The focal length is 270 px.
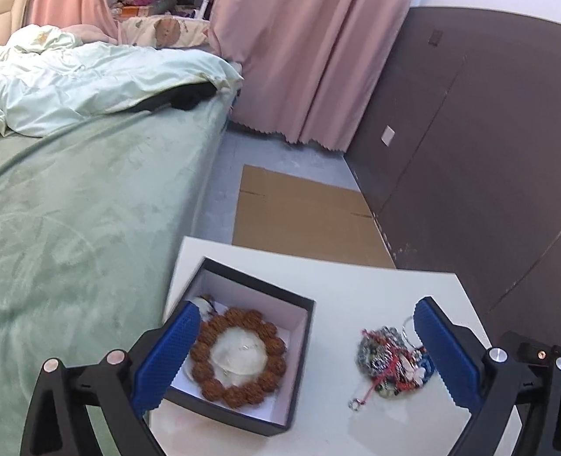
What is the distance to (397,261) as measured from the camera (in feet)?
3.632

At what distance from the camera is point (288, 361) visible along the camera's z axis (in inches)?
8.72

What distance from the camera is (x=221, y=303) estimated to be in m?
0.253

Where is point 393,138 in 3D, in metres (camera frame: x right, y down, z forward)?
(0.588, -0.472, 1.270)

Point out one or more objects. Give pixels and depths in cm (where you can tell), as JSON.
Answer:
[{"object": "brown bead bracelet", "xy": [238, 360]}, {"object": "dark wall panel", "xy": [504, 164], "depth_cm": 61.3}, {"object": "open black box", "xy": [297, 369], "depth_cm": 18.4}, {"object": "white table", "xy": [351, 439], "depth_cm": 18.7}, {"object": "green bed", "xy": [67, 208]}]

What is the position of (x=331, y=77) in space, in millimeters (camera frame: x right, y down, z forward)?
(284, -890, 1391)

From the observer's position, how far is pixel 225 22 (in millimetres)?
1074

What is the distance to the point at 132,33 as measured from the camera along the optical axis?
1178mm

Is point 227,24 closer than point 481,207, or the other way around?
point 481,207

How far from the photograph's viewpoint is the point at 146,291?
0.843ft

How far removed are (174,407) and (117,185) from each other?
0.318 meters

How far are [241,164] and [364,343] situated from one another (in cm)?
124.8

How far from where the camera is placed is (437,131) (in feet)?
3.099

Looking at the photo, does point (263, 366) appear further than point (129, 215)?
No

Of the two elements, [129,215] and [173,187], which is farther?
[173,187]

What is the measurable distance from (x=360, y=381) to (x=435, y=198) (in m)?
0.914

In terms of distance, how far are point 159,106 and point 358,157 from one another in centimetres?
133.6

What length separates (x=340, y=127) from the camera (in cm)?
162.0
